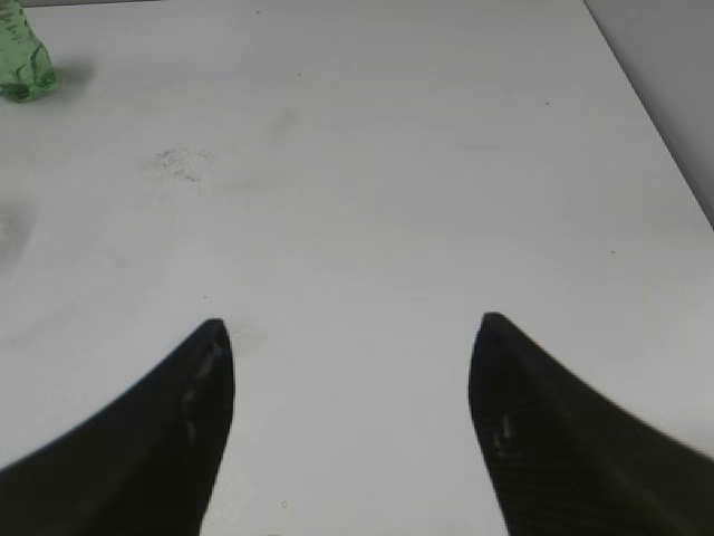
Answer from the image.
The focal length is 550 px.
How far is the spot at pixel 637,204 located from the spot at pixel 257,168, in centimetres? 31.1 centimetres.
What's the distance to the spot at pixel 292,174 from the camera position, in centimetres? 46.3 centimetres.
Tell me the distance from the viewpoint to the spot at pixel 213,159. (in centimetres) 47.6 centimetres.
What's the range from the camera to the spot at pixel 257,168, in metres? 0.468 metres.
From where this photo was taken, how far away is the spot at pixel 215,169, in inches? 18.4 inches.
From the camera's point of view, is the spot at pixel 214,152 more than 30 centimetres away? Yes.
